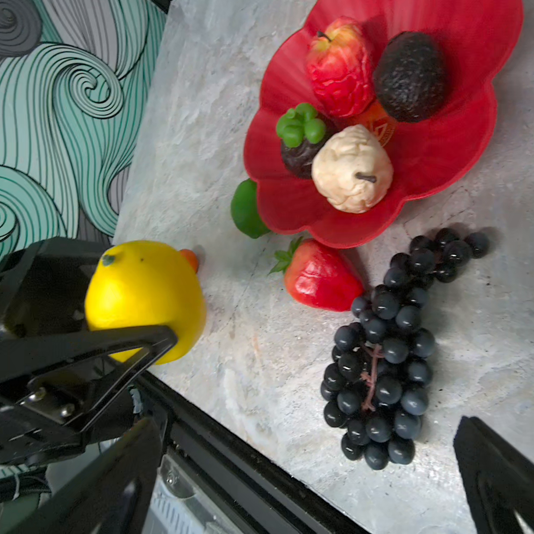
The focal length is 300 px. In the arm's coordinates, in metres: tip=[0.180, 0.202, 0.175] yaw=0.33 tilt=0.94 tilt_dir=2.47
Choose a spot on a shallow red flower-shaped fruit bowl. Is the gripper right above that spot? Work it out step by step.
Shallow red flower-shaped fruit bowl: pixel (435, 149)
Spot straight below the gripper: (423, 392)
Offset right in the picture ≈ 0.025 m
Offset up in the picture ≈ 0.177 m
Picture right, in the arm's axes = (cos(yaw), sin(yaw)) = (cos(0.33), sin(0.33)) = (0.946, 0.324)
Picture up, in the arm's axes = (-sin(yaw), cos(yaw)) = (-0.324, 0.946)
Move = offset right * picture right + offset up * picture up = 0.025 * (0.946, 0.324) + 0.177 * (-0.324, 0.946) = (-0.034, 0.176) m
Target = tip + move = (0.180, 0.202) + (-0.034, 0.176) = (0.146, 0.378) m
Length of the move = sqrt((-0.034)^2 + 0.176^2) = 0.179 m
Lined up (within 0.02 m)? 0.179 >= 0.02, so no
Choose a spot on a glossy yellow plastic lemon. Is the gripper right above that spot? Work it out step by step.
Glossy yellow plastic lemon: pixel (144, 290)
Spot straight below the gripper: (423, 392)
Offset right in the picture ≈ -0.100 m
Offset up in the picture ≈ 0.054 m
Picture right, in the arm's axes = (cos(yaw), sin(yaw)) = (cos(0.33), sin(0.33)) = (0.946, 0.324)
Picture up, in the arm's axes = (-sin(yaw), cos(yaw)) = (-0.324, 0.946)
Move = offset right * picture right + offset up * picture up = -0.100 * (0.946, 0.324) + 0.054 * (-0.324, 0.946) = (-0.112, 0.019) m
Target = tip + move = (0.180, 0.202) + (-0.112, 0.019) = (0.068, 0.221) m
Length of the move = sqrt((-0.112)^2 + 0.019^2) = 0.114 m
Lined up (within 0.02 m)? 0.114 >= 0.02, so no
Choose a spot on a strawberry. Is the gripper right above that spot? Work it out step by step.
Strawberry: pixel (322, 281)
Spot straight below the gripper: (423, 392)
Offset right in the picture ≈ -0.072 m
Offset up in the picture ≈ 0.079 m
Picture right, in the arm's axes = (cos(yaw), sin(yaw)) = (cos(0.33), sin(0.33)) = (0.946, 0.324)
Picture up, in the arm's axes = (-sin(yaw), cos(yaw)) = (-0.324, 0.946)
Move = offset right * picture right + offset up * picture up = -0.072 * (0.946, 0.324) + 0.079 * (-0.324, 0.946) = (-0.094, 0.051) m
Target = tip + move = (0.180, 0.202) + (-0.094, 0.051) = (0.086, 0.253) m
Length of the move = sqrt((-0.094)^2 + 0.051^2) = 0.107 m
Lined up (within 0.02 m)? 0.107 >= 0.02, so no
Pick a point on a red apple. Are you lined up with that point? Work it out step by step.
Red apple: pixel (340, 67)
Spot straight below the gripper: (423, 392)
Offset right in the picture ≈ -0.033 m
Offset up in the picture ≈ 0.246 m
Picture right, in the arm's axes = (cos(yaw), sin(yaw)) = (cos(0.33), sin(0.33)) = (0.946, 0.324)
Picture up, in the arm's axes = (-sin(yaw), cos(yaw)) = (-0.324, 0.946)
Move = offset right * picture right + offset up * picture up = -0.033 * (0.946, 0.324) + 0.246 * (-0.324, 0.946) = (-0.111, 0.222) m
Target = tip + move = (0.180, 0.202) + (-0.111, 0.222) = (0.069, 0.424) m
Length of the move = sqrt((-0.111)^2 + 0.222^2) = 0.248 m
Lined up (within 0.02 m)? 0.248 >= 0.02, so no
